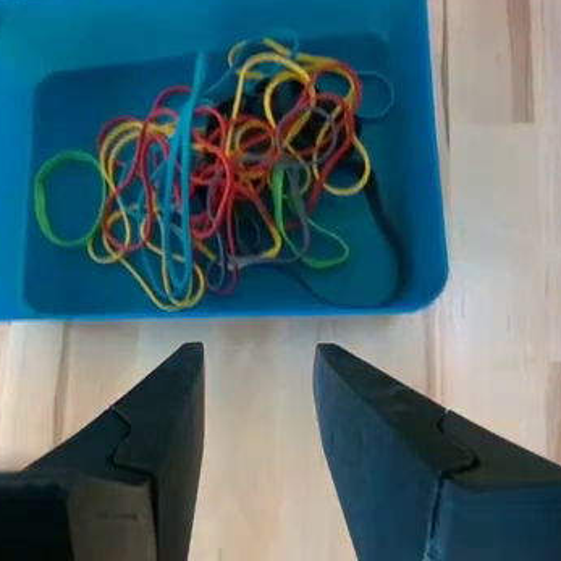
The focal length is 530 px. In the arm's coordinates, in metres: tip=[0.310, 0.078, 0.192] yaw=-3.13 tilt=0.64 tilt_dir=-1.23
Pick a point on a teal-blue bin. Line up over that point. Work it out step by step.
Teal-blue bin: pixel (70, 52)
Spot straight below the gripper: (314, 391)
Offset right in the image ~ -0.144 m
Offset up in the image ~ 0.219 m
Image right, in the arm's axes = (cos(yaw), sin(yaw)) = (cos(-3.13), sin(-3.13)) = (-1.000, -0.012)
Image up, in the arm's axes = (-sin(yaw), cos(yaw)) = (0.012, -1.000)
Move = offset right * image right + offset up * image up = -0.144 * (-1.000, -0.012) + 0.219 * (0.012, -1.000) = (0.147, -0.217) m
Goal = tip + move = (0.310, 0.078) + (0.147, -0.217) = (0.457, -0.139) m
Length of the move = sqrt(0.147**2 + (-0.217)**2) = 0.262 m
Lined up already (within 0.02 m)? 0.262 >= 0.02, so no
